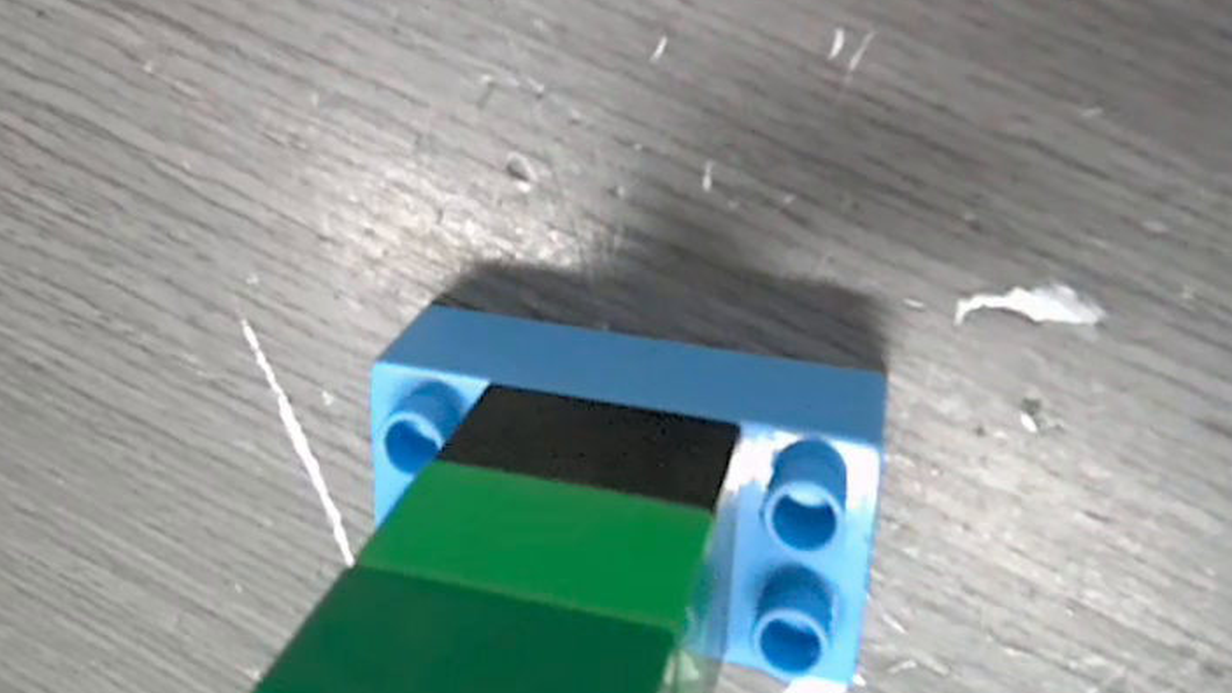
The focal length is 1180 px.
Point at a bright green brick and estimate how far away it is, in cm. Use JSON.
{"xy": [599, 551], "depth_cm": 11.2}
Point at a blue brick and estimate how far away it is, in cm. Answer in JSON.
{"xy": [809, 413], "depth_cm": 13.8}
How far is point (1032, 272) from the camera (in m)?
0.139
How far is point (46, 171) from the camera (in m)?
0.175
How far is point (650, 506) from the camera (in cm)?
12.0
